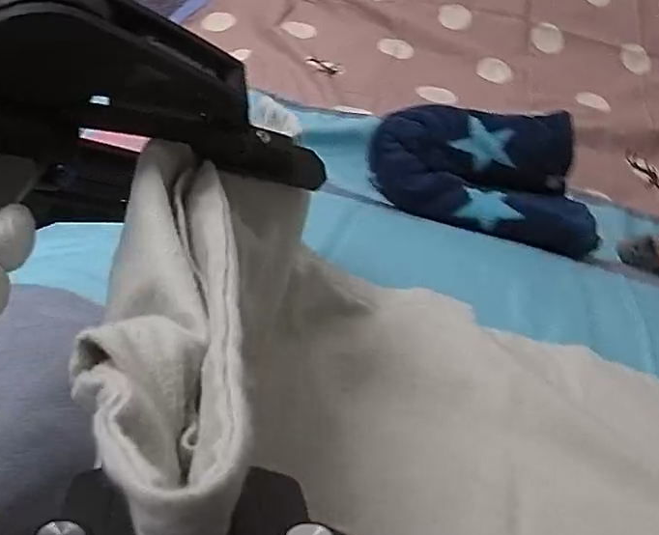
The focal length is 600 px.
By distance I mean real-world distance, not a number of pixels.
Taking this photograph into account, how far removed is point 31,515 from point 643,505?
0.921 feet

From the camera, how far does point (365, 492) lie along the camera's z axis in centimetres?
23.8

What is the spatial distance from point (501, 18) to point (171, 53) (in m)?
1.18

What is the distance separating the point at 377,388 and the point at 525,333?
0.409ft

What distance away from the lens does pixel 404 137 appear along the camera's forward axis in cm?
52.0

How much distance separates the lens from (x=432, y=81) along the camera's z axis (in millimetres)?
1024

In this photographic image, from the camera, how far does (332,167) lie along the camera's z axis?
80.8 centimetres

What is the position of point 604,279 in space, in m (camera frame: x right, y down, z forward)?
(0.235, 0.009, 0.464)

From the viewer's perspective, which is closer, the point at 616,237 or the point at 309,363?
the point at 309,363

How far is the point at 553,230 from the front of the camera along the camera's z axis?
49.1 centimetres

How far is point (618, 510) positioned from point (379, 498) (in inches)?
4.93

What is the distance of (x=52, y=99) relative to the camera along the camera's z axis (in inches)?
5.57

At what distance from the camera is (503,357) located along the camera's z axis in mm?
339

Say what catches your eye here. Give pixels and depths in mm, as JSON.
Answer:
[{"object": "navy star-print garment", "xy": [479, 183], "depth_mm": 528}, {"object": "pale grey garment", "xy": [518, 414], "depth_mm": 299}]

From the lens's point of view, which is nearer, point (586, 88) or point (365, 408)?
point (365, 408)

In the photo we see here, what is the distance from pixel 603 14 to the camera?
112.0 centimetres

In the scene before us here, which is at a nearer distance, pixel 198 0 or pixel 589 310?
pixel 589 310

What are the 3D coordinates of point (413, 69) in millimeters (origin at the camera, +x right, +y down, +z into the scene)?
(167, -361, 1052)
